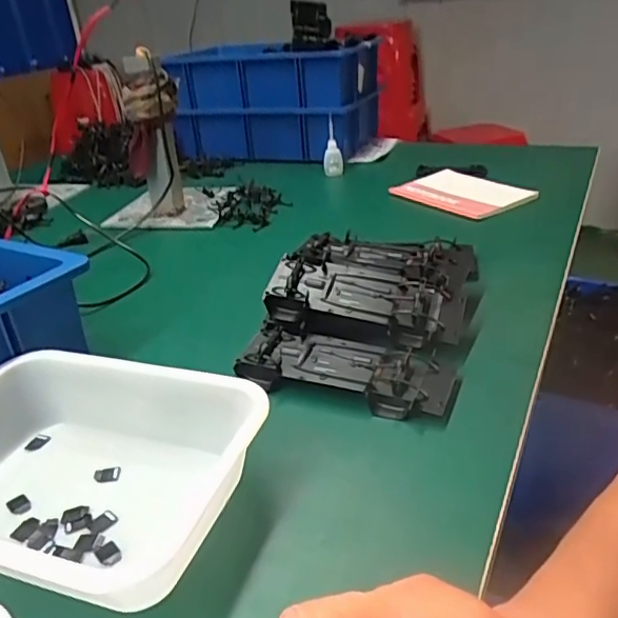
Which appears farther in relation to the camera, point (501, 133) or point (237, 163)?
point (501, 133)

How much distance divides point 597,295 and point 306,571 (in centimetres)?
137.3

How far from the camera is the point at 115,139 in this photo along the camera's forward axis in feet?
4.321

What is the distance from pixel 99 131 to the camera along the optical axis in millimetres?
1317

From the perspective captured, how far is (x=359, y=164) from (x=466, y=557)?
947mm

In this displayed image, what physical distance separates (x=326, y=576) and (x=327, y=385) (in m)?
0.172

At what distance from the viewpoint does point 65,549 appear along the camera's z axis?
0.394 m

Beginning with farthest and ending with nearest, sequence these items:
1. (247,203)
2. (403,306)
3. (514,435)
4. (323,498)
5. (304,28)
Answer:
(304,28) > (247,203) > (403,306) > (514,435) > (323,498)

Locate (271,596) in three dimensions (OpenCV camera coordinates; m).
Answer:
(-0.023, 0.176, 0.358)

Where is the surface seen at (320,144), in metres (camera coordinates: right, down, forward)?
(0.024, -0.336, 1.199)

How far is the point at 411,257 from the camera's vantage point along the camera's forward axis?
0.653 m

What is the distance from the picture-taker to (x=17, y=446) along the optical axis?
49.0 centimetres

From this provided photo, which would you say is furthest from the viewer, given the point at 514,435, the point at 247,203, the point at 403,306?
the point at 247,203

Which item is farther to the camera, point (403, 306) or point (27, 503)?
point (403, 306)

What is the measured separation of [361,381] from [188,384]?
0.482 feet

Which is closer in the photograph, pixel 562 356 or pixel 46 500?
pixel 46 500

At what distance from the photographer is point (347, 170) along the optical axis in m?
1.217

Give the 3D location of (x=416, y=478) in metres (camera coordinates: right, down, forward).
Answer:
(0.081, 0.127, 0.440)

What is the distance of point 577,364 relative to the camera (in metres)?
1.237

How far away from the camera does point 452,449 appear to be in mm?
461

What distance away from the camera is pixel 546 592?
24.1cm

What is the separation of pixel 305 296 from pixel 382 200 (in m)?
0.737

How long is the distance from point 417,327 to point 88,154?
0.993 metres
